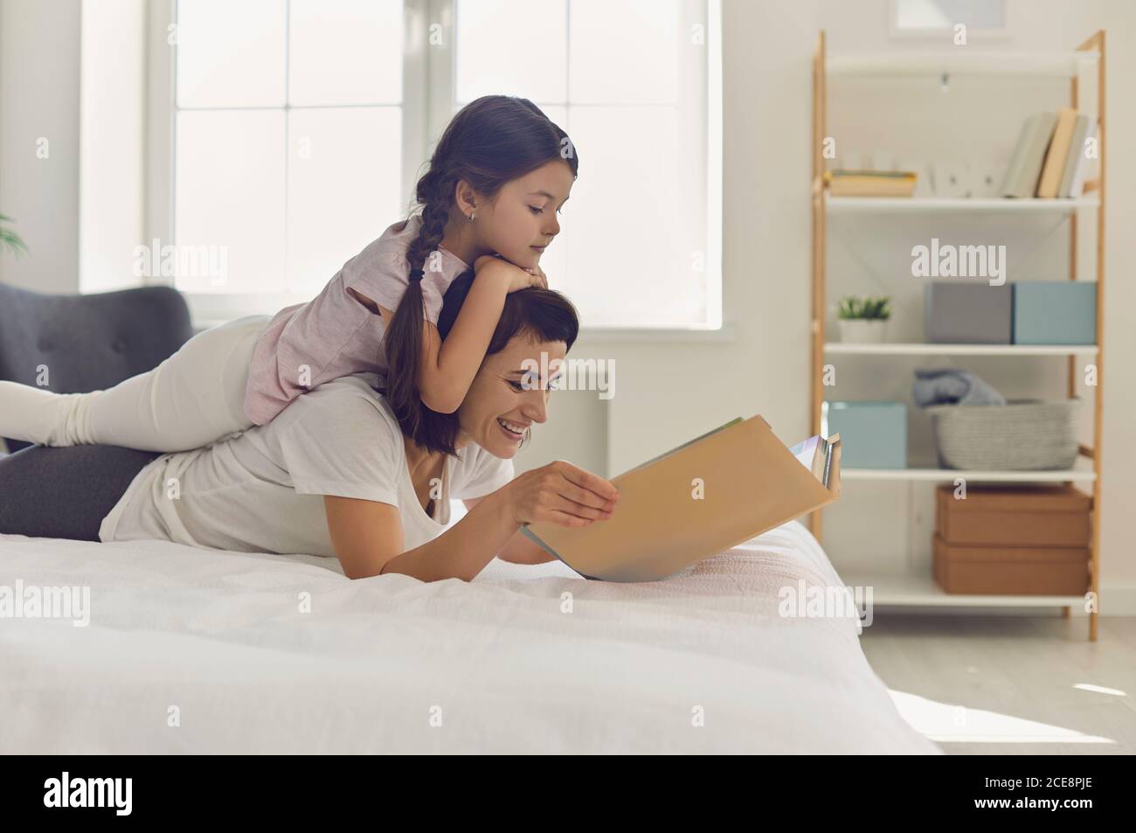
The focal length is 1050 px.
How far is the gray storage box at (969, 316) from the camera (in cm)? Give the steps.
Edges: (924, 312), (1014, 312)
Actual size ~ 22.6 cm
Size in pixels = 1014 - 924 = 90 px
Distance from the camera = focal length * actual size / size in pixels = 1050 * 22.6 / 90 = 263.7 cm
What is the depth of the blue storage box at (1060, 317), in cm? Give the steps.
Edges: (1012, 313), (1097, 313)
Actual size ~ 21.3 cm
Size in pixels = 1097 - 1012 = 85 px
Distance from the camera = focal length * actual size / size in pixels = 1050 * 21.3 / 85 = 263.1 cm
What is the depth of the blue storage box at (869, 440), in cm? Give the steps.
Edges: (821, 432), (907, 432)
Actual size ~ 21.8 cm
Size in pixels = 907 - 821 = 86 px
Distance from the camera = focal length * actual size / size in pixels = 1050 * 21.8 / 86 = 266.2 cm
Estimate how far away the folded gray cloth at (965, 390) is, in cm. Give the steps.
Edges: (913, 402), (1005, 398)
Actual size ~ 23.5 cm
Size in pixels = sqrt((1005 - 913)**2 + (402 - 398)**2) = 92 px
Distance from the camera = focal length * actual size / size in pixels = 1050 * 23.5 / 92 = 268.2 cm
